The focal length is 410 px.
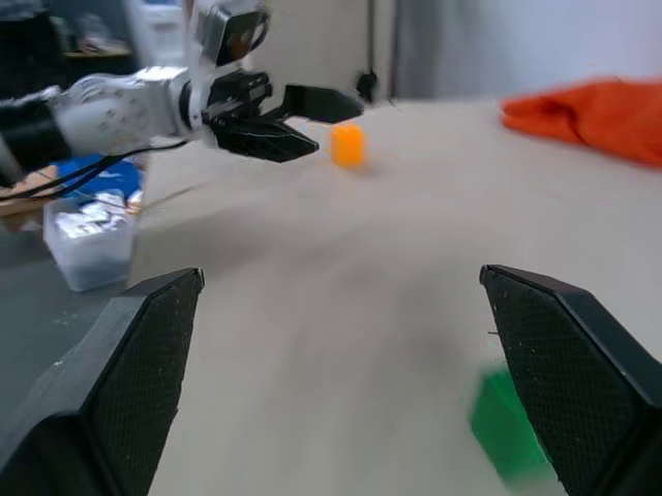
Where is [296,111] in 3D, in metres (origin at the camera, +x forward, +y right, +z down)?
(0.352, -0.024, -0.116)

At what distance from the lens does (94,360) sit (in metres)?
0.060

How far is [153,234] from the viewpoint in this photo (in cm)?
35.3

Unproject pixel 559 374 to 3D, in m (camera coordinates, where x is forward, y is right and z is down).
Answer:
(0.072, 0.042, 0.023)

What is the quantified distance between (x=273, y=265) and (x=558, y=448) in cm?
25.1

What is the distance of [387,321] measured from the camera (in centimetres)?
25.4

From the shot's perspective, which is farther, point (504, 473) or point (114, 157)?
point (114, 157)

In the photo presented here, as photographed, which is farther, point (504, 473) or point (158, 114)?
point (158, 114)

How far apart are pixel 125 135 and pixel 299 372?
0.235 metres

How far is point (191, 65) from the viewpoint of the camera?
294 mm

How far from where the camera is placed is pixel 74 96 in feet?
1.018

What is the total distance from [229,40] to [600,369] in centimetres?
29.3

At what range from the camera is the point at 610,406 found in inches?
2.38

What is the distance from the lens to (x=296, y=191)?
420mm

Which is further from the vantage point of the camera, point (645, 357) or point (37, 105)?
point (37, 105)

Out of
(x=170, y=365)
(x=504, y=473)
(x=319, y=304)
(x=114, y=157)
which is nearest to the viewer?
(x=170, y=365)

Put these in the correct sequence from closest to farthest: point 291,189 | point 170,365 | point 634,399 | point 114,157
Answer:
point 634,399, point 170,365, point 114,157, point 291,189

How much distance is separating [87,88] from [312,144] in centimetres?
18.2

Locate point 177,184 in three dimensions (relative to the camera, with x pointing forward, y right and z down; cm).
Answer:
(44.0, -15.8, -6.5)

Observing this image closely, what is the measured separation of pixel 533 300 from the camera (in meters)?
0.081

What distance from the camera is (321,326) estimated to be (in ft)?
0.829

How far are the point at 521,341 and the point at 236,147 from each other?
0.270 m

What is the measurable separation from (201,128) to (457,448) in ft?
0.897
